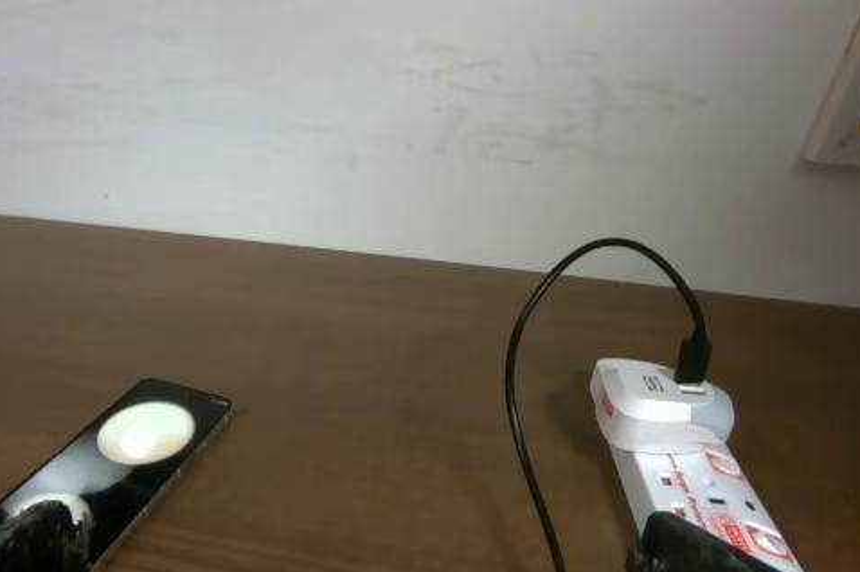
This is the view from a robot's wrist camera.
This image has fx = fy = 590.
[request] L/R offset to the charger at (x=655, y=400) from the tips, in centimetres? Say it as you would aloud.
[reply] right by seventeen centimetres
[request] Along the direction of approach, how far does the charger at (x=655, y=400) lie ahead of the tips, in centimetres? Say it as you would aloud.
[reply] twenty-one centimetres
